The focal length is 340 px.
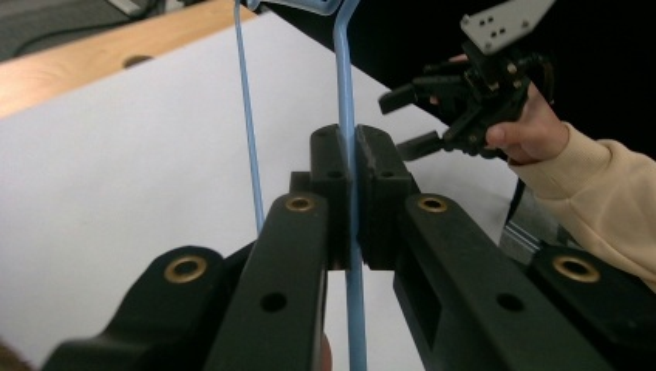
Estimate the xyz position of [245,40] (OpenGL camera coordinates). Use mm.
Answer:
(-129, 226, -522)

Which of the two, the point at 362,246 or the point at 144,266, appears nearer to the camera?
the point at 362,246

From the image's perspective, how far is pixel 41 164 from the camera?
31.1cm

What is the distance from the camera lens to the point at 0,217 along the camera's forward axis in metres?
0.276

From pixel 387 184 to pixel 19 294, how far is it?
30.5 cm

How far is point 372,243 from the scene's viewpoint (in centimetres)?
9.1

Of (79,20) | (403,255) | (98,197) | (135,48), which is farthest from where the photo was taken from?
(79,20)

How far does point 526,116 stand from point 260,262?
33.2 cm

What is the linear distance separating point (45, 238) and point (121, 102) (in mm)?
174

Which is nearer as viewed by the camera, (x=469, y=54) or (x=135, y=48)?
(x=469, y=54)

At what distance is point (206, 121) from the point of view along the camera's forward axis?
0.401 metres

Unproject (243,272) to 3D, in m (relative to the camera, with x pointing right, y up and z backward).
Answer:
(-0.015, -0.015, -0.058)

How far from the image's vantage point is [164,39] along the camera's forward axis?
1.640ft

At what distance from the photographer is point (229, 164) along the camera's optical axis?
0.374m

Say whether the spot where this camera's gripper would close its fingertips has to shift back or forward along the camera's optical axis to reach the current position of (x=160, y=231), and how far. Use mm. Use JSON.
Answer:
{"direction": "forward", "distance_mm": 200}

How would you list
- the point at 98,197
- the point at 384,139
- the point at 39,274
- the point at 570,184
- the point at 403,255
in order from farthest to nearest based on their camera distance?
1. the point at 570,184
2. the point at 98,197
3. the point at 39,274
4. the point at 384,139
5. the point at 403,255

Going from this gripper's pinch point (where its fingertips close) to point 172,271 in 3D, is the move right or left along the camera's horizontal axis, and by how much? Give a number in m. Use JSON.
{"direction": "left", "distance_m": 0.033}

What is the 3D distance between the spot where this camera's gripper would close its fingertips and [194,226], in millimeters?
254

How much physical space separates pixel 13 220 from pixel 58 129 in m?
0.106

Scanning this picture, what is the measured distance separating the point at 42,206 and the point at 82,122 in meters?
0.104

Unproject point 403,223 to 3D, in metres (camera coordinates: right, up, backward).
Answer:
(0.018, -0.009, -0.080)

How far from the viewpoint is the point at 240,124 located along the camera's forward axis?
16.35 inches

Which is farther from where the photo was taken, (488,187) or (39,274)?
(488,187)

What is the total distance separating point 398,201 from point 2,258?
1.063 ft

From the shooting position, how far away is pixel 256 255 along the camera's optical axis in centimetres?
6.2

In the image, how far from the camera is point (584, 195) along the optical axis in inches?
13.64

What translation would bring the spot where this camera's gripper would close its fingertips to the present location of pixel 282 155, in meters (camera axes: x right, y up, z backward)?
(-0.060, 0.032, -0.298)
